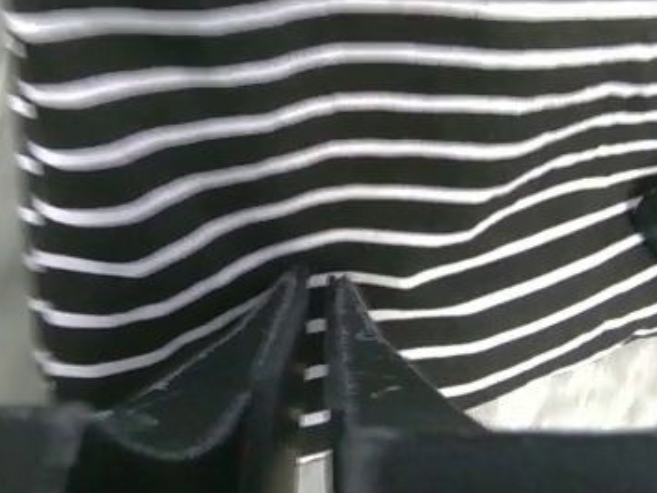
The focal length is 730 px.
| end effector to the striped fabric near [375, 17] axial (millimeters) | 34 |
| lateral move to align with the striped fabric (millimeters) | right 11 |
